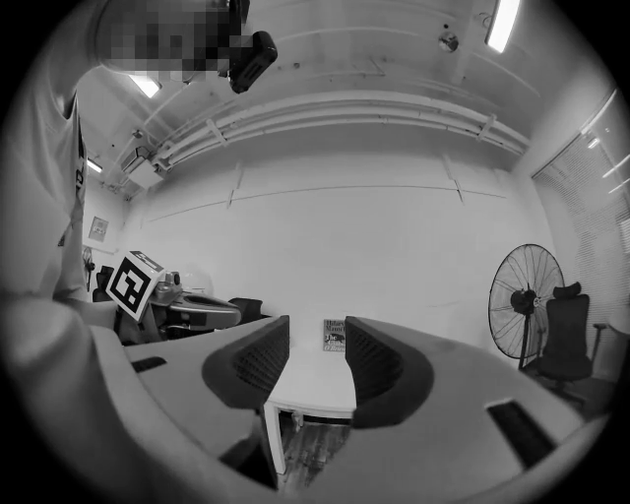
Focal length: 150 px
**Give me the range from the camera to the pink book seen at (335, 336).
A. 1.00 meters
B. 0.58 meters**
A.

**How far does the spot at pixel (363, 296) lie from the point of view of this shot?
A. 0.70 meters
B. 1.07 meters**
B.

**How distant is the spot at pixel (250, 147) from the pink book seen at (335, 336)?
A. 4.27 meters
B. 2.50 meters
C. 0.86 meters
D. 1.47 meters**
B.

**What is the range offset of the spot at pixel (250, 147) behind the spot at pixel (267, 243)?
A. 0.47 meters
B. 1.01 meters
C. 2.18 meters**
A.

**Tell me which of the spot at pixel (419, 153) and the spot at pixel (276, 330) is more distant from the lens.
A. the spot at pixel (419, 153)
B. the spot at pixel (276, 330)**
A.

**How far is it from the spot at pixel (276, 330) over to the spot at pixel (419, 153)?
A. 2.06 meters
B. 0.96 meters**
A.

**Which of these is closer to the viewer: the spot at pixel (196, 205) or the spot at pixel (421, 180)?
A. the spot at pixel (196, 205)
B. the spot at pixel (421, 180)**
B.

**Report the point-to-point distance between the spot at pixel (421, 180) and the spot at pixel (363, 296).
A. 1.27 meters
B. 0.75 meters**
A.

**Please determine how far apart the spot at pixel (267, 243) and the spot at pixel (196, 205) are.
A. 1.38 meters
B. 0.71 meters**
A.

